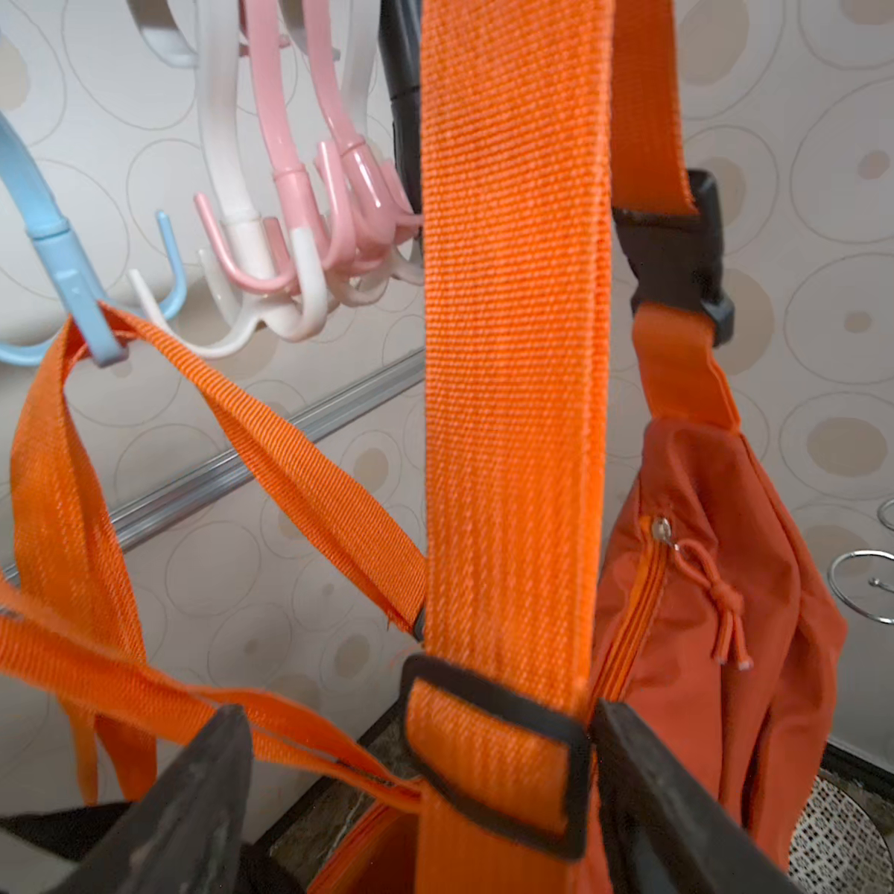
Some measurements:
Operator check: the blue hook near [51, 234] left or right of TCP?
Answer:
From what I can see, left.
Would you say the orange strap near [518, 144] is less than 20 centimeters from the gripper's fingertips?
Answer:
yep
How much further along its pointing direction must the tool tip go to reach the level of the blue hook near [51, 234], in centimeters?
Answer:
Roughly 9.4 centimeters ahead of the tips.
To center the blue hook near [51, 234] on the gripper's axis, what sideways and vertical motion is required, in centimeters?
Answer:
Go 10.8 centimeters left and 7.4 centimeters up.
